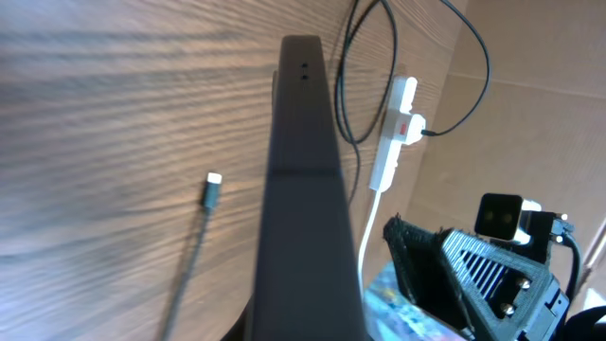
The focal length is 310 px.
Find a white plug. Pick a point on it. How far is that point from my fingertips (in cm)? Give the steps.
Where the fingertips would meet: pixel (300, 279), depth ≈ 9.5 cm
White plug: pixel (404, 123), depth ≈ 50.4 cm
Ahead = object depth - fingertip depth = 50.4 - 9.5 = 40.9 cm
Right of the fingertips ≈ 16.6 cm
Down from the fingertips ≈ -11.1 cm
Distance = √(ahead² + right² + down²) = √(40.9² + 16.6² + (-11.1)²) = 45.5 cm
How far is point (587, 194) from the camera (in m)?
0.693
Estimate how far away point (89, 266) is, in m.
0.187
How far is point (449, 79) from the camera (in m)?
0.817
